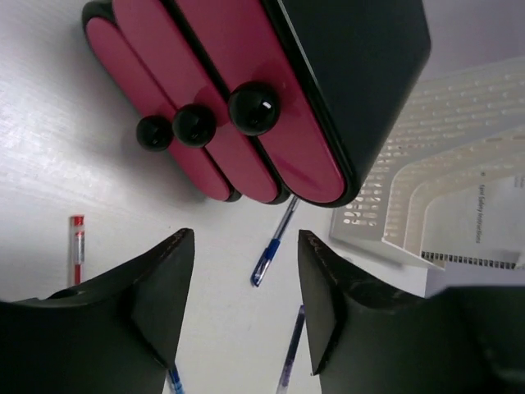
distance from fingertips to the blue pen at x=272, y=243:
10.8 in
